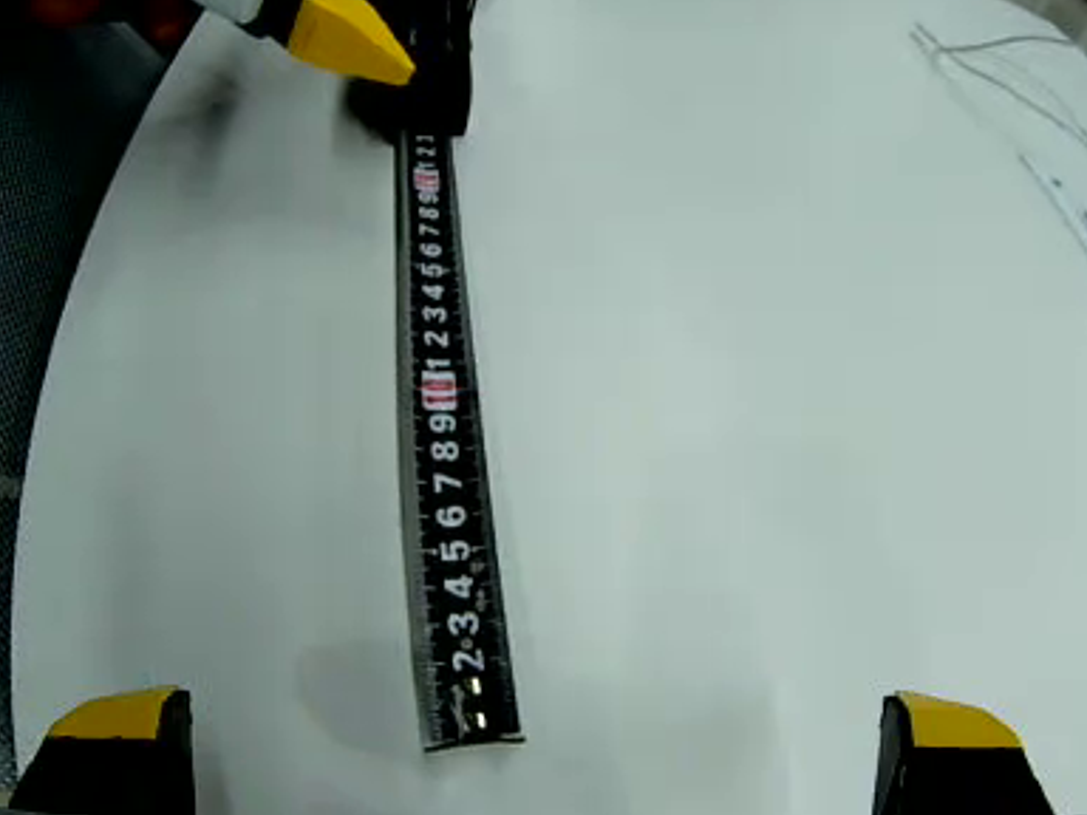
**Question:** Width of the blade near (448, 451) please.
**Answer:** 0.023 m

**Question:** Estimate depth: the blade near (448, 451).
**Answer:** 0.169 m

